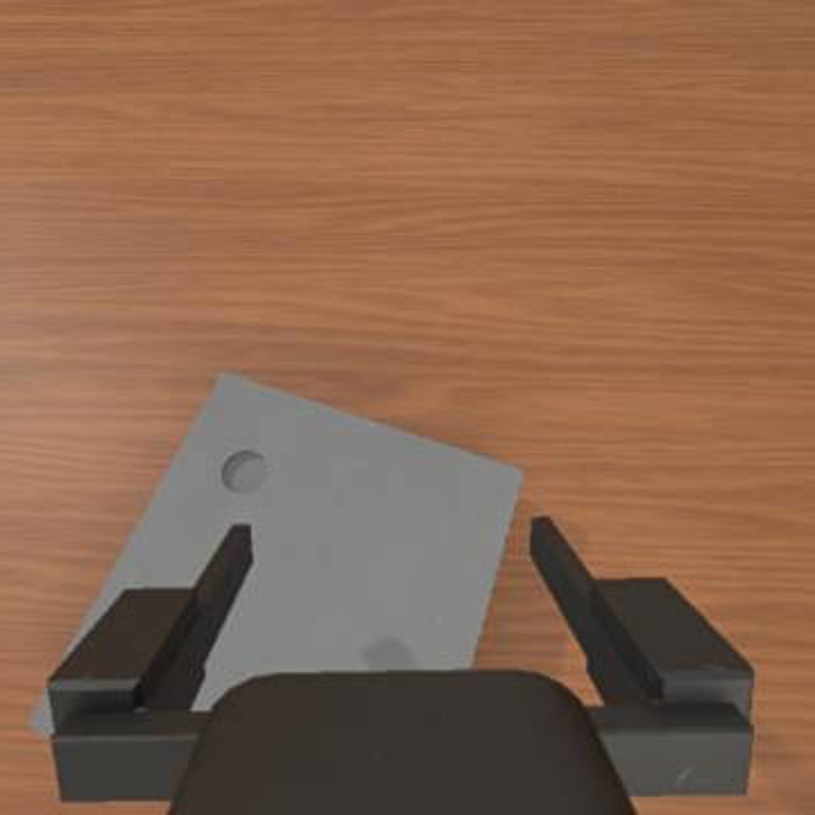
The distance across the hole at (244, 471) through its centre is 0.017 m.
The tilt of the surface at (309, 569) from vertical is 90 deg.
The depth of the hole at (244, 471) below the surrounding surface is 0.003 m.
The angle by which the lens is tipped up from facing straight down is 27 deg.
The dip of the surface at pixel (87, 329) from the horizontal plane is 0 deg.
